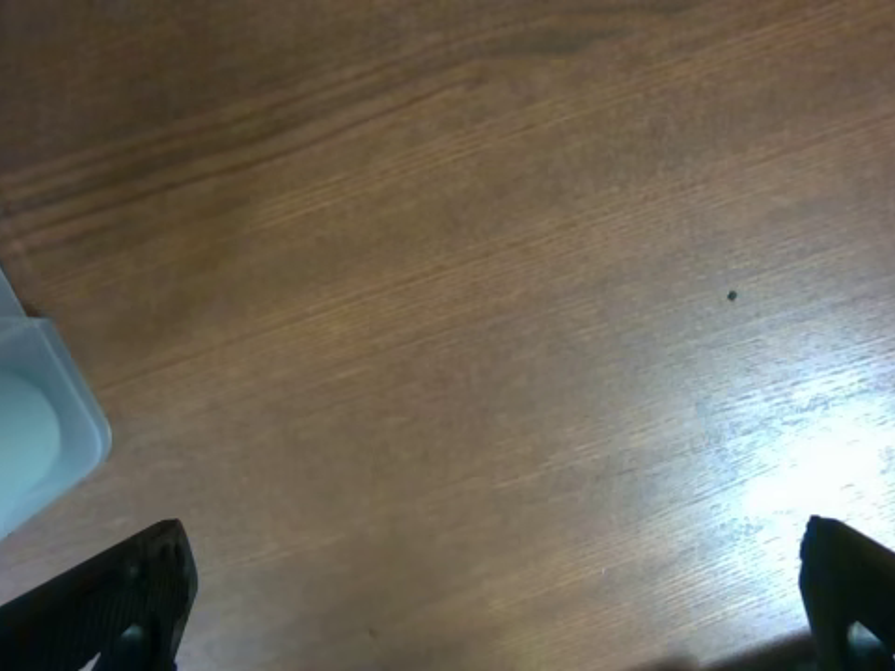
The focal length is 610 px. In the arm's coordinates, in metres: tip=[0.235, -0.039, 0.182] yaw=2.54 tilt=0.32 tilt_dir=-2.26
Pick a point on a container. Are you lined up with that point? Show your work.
Container: pixel (0, 437)
Where the gripper would land: (473, 365)
Offset right in the picture ~ -0.210 m
Offset up in the picture ~ -0.031 m
Picture right, in the arm's axes = (cos(yaw), sin(yaw)) = (cos(2.54), sin(2.54)) = (-0.824, 0.566)
Picture up, in the arm's axes = (-sin(yaw), cos(yaw)) = (-0.566, -0.824)
Move = offset right * picture right + offset up * picture up = -0.210 * (-0.824, 0.566) + (-0.031) * (-0.566, -0.824) = (0.191, -0.093) m
New position = tip + move = (0.235, -0.039) + (0.191, -0.093) = (0.426, -0.132) m
Length of the move = sqrt(0.191**2 + (-0.093)**2) = 0.212 m
Lined up (within 0.02 m)? 0.212 >= 0.02, so no
